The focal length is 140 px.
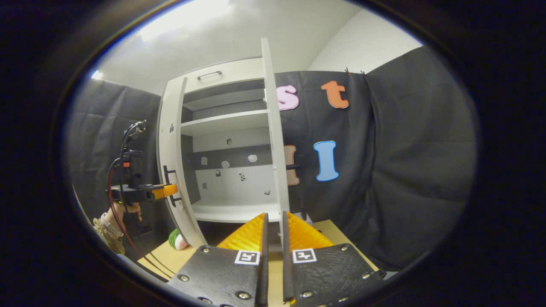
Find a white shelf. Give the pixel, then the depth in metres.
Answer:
[224, 122], 0.531 metres

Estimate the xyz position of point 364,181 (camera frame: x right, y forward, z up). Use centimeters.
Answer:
(59.6, 75.1, -18.2)

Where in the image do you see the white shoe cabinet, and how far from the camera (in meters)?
(222, 74), 0.425 meters

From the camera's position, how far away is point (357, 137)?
2.394 feet

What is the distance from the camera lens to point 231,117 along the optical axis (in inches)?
18.62

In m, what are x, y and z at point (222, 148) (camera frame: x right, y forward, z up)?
(-0.294, 0.737, 0.053)

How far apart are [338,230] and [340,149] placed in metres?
0.578

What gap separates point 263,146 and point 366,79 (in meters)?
0.993

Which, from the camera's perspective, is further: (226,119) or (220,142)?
(220,142)

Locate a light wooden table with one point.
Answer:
(170, 258)

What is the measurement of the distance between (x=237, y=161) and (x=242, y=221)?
386mm

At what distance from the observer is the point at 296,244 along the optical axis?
0.080m

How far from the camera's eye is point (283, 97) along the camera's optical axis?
79.5 centimetres

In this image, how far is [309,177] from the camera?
2.528 feet

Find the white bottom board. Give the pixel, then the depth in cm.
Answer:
(234, 212), 54.2 cm

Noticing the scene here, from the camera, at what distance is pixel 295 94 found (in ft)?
2.569

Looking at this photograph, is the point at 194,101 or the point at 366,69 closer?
the point at 194,101

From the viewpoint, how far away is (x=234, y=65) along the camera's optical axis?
1.369 feet

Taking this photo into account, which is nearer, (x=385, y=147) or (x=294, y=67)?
(x=385, y=147)

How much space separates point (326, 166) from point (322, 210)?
322mm

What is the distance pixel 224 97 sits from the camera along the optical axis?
23.18 inches
